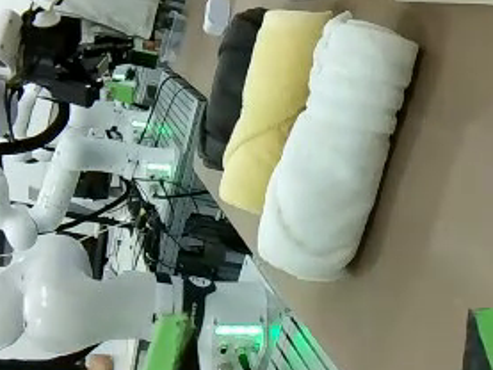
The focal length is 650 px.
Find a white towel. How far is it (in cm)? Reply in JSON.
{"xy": [330, 169], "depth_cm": 49.2}
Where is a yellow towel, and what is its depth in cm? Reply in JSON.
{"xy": [274, 95], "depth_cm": 64.9}
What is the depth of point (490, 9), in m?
0.439
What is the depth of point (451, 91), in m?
0.465
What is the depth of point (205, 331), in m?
0.990
